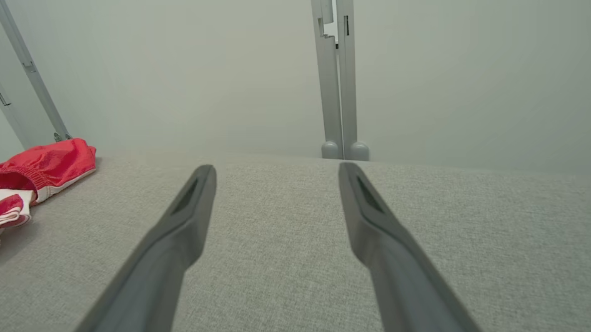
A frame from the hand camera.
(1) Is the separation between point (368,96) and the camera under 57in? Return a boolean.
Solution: true
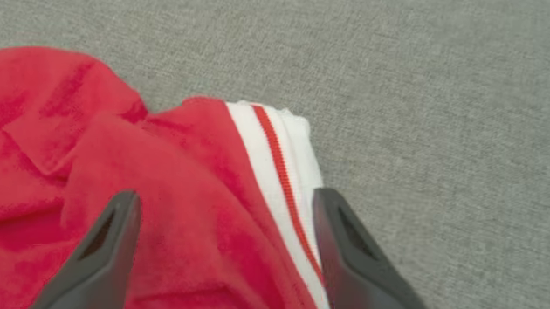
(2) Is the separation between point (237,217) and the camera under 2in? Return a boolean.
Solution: false
